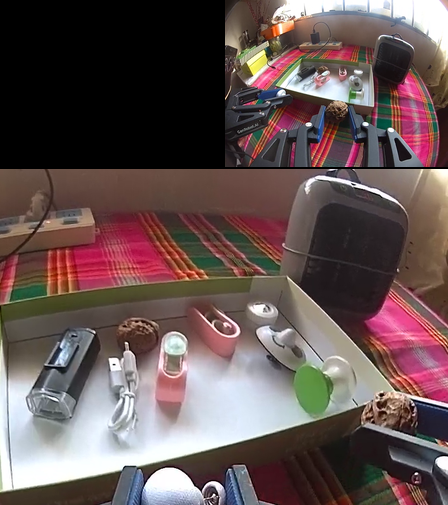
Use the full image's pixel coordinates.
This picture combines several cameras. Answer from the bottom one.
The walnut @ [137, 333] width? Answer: About 3.0cm across.
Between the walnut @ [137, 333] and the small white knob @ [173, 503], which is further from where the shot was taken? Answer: The walnut is further away.
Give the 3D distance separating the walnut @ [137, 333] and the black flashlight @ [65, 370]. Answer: ~5.6cm
